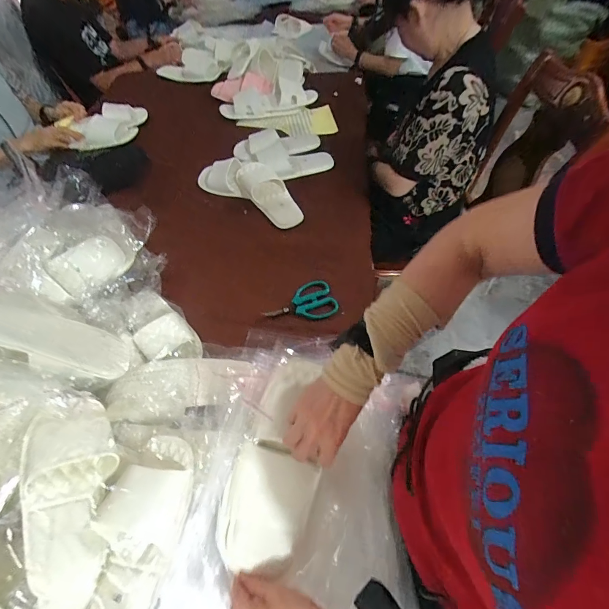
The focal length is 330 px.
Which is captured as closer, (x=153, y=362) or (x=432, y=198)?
(x=153, y=362)

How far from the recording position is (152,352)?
0.594 meters

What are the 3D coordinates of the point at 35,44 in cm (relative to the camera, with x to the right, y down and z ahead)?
(-126.6, -122.4, 157.5)

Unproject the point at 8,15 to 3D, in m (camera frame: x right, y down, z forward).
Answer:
(-1.320, -1.288, 1.492)

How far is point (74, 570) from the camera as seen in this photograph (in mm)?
371

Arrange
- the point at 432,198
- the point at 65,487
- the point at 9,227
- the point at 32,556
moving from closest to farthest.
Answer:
the point at 32,556, the point at 65,487, the point at 9,227, the point at 432,198

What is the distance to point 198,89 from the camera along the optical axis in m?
1.183

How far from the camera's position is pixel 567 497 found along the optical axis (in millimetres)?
185

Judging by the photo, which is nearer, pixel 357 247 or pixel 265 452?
pixel 265 452

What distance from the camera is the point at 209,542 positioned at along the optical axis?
1.370 ft

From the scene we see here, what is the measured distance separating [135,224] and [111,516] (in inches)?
21.88

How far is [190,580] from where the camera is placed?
1.328ft

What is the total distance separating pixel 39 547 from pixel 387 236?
103.6 centimetres

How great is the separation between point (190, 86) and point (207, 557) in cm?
138.7

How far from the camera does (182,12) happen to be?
2167 millimetres

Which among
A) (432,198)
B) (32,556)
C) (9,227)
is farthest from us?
(432,198)

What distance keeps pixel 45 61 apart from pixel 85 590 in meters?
2.199

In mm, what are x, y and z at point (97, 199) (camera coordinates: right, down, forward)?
(-530, -269, 855)

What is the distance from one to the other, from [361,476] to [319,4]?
278.3 cm

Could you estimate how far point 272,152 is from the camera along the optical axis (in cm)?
90.7

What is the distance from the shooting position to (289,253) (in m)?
0.832

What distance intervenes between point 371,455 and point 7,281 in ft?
2.108
